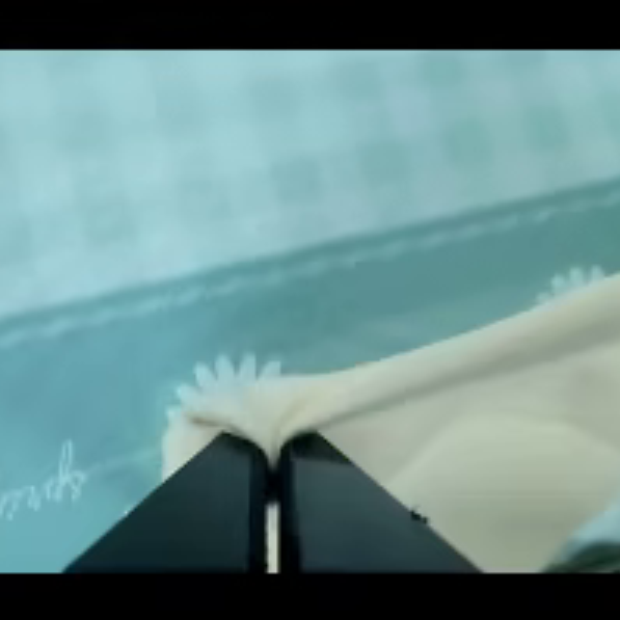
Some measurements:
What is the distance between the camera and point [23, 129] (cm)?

Approximately 57.1 cm

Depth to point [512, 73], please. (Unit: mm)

Approximately 655 mm

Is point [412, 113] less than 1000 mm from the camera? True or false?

True

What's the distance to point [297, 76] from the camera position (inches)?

Approximately 24.4 in

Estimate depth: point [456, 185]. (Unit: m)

Approximately 0.629 m

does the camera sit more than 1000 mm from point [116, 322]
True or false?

False

